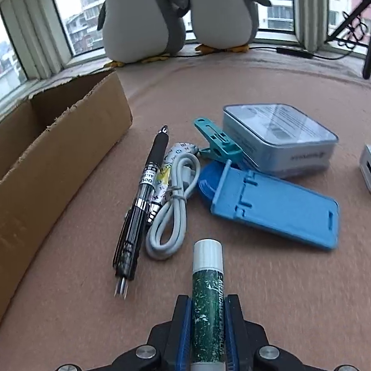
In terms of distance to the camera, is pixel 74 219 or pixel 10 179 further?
pixel 74 219

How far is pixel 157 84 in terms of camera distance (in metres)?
0.357

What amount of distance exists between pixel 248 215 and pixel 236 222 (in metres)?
0.018

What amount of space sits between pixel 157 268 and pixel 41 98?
0.936 feet

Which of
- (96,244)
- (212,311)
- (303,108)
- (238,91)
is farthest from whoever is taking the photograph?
(238,91)

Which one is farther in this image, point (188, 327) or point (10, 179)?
point (10, 179)

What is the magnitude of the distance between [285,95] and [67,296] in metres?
0.289

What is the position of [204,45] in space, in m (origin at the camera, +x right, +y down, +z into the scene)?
(0.032, -0.285, 0.464)

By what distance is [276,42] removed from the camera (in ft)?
1.483

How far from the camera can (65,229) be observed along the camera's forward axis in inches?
7.18

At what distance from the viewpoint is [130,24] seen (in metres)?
0.430

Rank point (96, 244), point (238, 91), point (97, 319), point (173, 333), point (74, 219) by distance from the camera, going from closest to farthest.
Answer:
point (173, 333), point (97, 319), point (96, 244), point (74, 219), point (238, 91)

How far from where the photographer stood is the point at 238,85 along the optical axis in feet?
1.006

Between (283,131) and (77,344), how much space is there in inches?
7.21

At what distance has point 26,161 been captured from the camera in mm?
147

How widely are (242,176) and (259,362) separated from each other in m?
0.112

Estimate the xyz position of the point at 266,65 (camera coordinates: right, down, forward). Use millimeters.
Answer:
(119, -191, 357)

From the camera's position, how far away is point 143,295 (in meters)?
0.132

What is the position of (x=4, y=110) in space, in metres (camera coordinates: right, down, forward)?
(-0.499, -0.236, 0.569)

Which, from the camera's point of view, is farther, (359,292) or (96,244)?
(96,244)

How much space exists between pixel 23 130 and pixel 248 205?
1.010 ft

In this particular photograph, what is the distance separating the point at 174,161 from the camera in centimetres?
17.7

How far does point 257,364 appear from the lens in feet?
0.210
